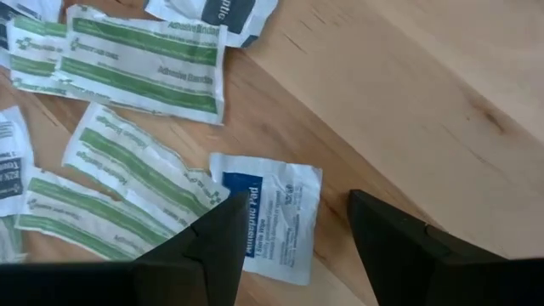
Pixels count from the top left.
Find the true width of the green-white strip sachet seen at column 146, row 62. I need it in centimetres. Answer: 3.9
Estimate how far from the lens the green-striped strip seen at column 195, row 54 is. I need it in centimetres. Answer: 11.5
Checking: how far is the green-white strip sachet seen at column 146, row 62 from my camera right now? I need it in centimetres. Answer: 12.0
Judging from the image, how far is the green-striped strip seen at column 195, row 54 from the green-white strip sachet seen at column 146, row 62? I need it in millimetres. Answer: 24
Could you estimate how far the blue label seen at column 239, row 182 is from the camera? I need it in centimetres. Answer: 11.8
